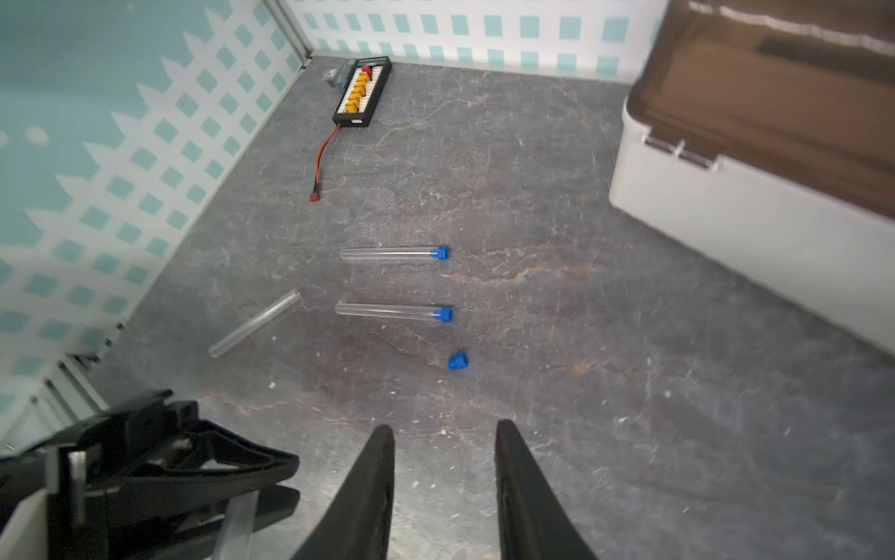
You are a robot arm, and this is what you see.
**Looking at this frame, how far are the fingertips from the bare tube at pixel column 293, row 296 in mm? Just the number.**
421

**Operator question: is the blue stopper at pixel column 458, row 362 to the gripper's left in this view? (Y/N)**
N

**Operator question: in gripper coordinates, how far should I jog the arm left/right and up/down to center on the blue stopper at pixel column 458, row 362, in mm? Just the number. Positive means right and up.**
(17, -151)

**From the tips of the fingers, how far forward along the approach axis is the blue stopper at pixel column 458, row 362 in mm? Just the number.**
206

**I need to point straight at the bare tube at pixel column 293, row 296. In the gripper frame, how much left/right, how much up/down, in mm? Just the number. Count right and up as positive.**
(-218, -147)

